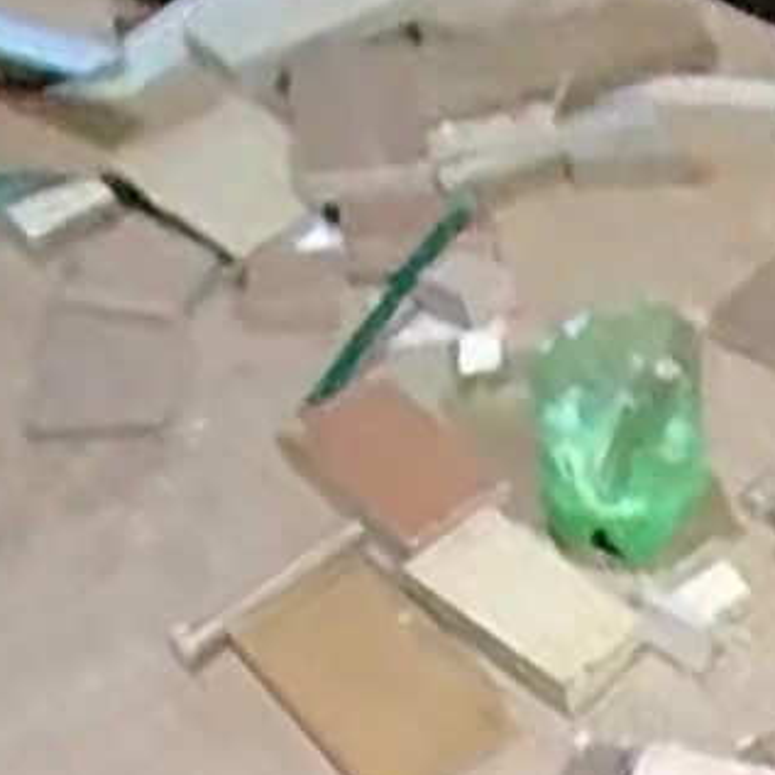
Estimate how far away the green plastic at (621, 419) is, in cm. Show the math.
Opposite edges: (614, 311), (634, 568)
Actual size ≈ 8.4 cm
Size in pixels = sqrt((634 - 614)^2 + (568 - 311)^2) = 258 px
Focal length ≈ 1890 px
Depth = focal length * actual size / size in pixels = 1890 * 8.4 / 258 = 61.5 cm
